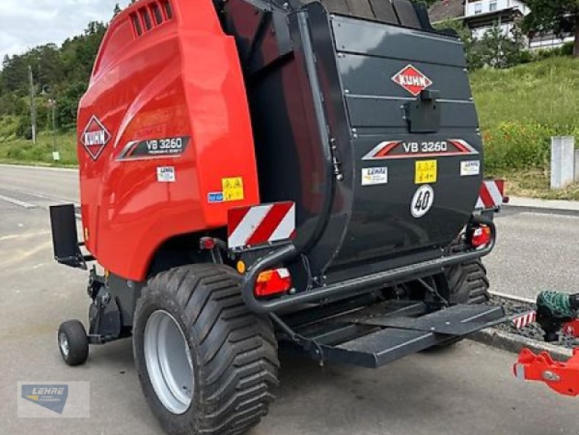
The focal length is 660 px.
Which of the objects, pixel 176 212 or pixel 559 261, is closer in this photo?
pixel 176 212

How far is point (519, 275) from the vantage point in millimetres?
6980

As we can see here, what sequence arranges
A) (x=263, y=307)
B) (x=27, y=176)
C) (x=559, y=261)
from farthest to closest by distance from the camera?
(x=27, y=176)
(x=559, y=261)
(x=263, y=307)

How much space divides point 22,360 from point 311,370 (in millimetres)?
2301

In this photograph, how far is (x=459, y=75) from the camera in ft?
12.8

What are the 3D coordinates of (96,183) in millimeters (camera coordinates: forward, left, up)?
(4512, 1315, 234)

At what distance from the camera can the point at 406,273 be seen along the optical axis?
3854mm

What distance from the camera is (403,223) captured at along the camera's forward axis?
3.68m

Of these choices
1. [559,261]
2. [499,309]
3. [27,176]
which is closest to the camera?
[499,309]

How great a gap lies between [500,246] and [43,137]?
6912 centimetres

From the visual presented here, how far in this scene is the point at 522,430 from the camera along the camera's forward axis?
3.62 m

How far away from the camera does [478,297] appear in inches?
179

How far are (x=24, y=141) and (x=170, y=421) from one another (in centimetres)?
7425

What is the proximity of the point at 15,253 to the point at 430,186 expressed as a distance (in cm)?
784

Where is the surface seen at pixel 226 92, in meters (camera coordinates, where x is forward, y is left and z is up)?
(3.45, 0.33, 0.65)

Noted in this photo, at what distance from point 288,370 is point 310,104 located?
204 cm

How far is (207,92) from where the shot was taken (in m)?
3.42

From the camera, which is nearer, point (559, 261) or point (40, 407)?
point (40, 407)

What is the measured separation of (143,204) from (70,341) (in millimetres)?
1549

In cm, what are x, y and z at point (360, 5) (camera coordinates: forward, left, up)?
(365, -39, 117)

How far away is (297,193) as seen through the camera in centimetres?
353

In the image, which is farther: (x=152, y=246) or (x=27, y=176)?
(x=27, y=176)

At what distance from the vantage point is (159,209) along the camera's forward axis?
3742 mm
